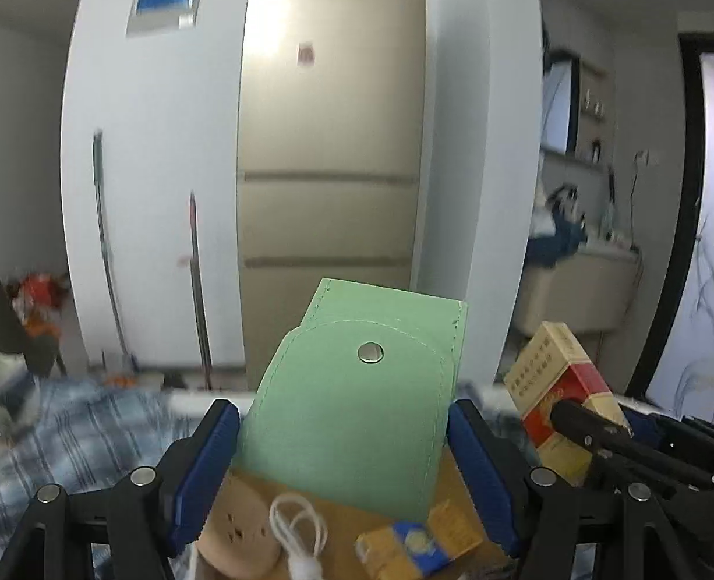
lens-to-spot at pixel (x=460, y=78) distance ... 119.5 cm
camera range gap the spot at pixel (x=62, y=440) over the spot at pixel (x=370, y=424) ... 11.6 cm
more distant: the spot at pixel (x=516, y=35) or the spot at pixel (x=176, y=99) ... the spot at pixel (x=176, y=99)
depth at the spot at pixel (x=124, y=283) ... 139.2 cm
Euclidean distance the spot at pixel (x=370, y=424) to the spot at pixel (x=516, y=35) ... 140.5 cm
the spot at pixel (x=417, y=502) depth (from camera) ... 10.0 cm
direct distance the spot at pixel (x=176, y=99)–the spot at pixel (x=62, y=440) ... 141.2 cm
